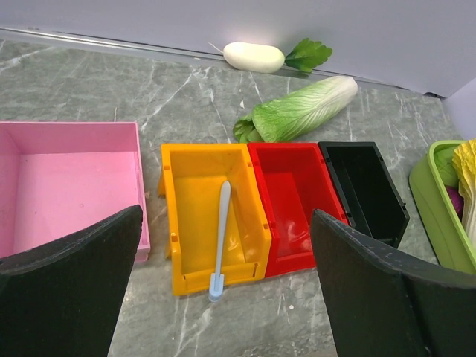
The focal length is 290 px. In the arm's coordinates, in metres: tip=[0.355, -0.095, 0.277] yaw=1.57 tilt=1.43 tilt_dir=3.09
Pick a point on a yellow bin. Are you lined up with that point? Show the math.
Yellow bin: pixel (195, 169)
Going straight down, the gripper lands at: (166, 295)
Gap right in the image ≈ 0.016 m
Gap up in the image ≈ 0.170 m
Image right, in the arm's axes = (cos(yaw), sin(yaw)) = (cos(1.57), sin(1.57)) = (0.001, 1.000)
Image up, in the arm's axes = (-sin(yaw), cos(yaw)) = (-1.000, 0.001)
Move = gap right * image right + gap up * image up = 0.016 * (0.001, 1.000) + 0.170 * (-1.000, 0.001) = (-0.170, 0.016) m
Target = tip + move = (0.355, -0.095) + (-0.170, 0.016) = (0.185, -0.079) m
Length of the move = sqrt((-0.170)^2 + 0.016^2) = 0.171 m
Lined up (within 0.02 m)? 0.171 >= 0.02, so no
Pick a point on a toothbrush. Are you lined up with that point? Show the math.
Toothbrush: pixel (217, 279)
Going straight down, the gripper lands at: (166, 295)
Gap right in the image ≈ 0.050 m
Gap up in the image ≈ 0.013 m
Image right, in the arm's axes = (cos(yaw), sin(yaw)) = (cos(1.57), sin(1.57)) = (0.001, 1.000)
Image up, in the arm's axes = (-sin(yaw), cos(yaw)) = (-1.000, 0.001)
Move = gap right * image right + gap up * image up = 0.050 * (0.001, 1.000) + 0.013 * (-1.000, 0.001) = (-0.013, 0.050) m
Target = tip + move = (0.355, -0.095) + (-0.013, 0.050) = (0.342, -0.045) m
Length of the move = sqrt((-0.013)^2 + 0.050^2) = 0.052 m
Lined up (within 0.02 m)? 0.052 >= 0.02, so no
